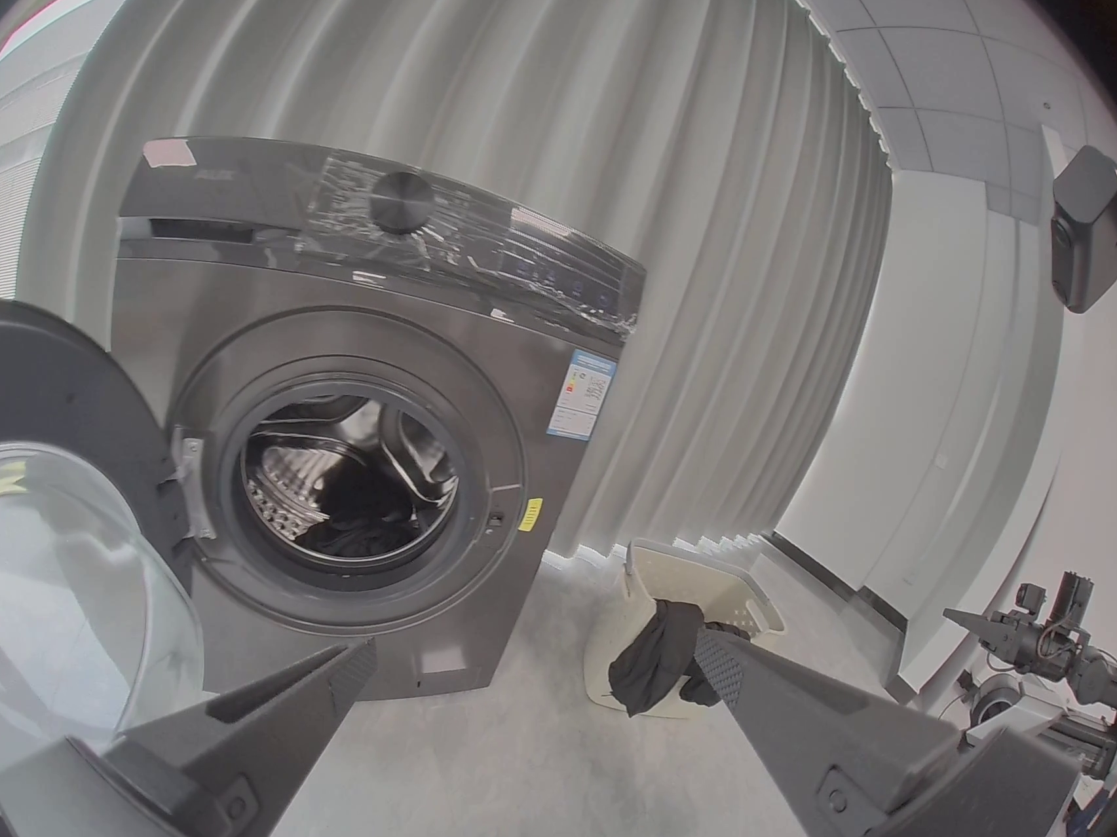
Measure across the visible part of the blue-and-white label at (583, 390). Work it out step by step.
Actual size: about 10.9 cm
Endpoints: (568, 437), (596, 356)
Size in the image = sqrt((596 - 568)^2 + (437 - 356)^2) = 86 px
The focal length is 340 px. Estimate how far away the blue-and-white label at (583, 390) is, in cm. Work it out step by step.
Distance = focal length * actual size / size in the image = 340 * 10.9 / 86 = 43.1 cm
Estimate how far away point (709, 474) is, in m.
1.345
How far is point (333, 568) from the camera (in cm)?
46.7
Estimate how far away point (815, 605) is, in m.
1.431
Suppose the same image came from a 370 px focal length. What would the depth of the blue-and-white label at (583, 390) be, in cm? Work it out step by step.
Distance = focal length * actual size / size in the image = 370 * 10.9 / 86 = 46.9 cm
